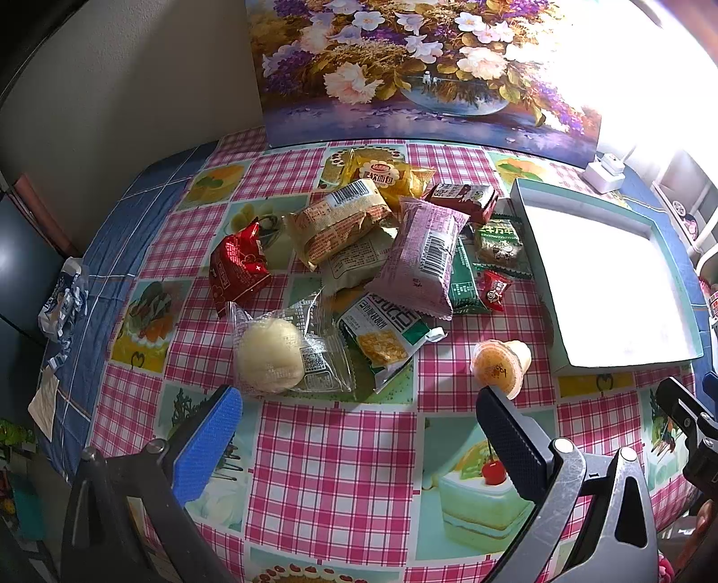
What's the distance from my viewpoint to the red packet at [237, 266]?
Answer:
22.7 centimetres
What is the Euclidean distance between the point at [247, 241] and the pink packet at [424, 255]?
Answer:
16.9 centimetres
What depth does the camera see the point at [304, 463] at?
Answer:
17.9 centimetres
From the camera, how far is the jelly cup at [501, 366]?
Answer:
16.9 centimetres
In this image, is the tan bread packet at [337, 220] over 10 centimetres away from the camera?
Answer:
yes
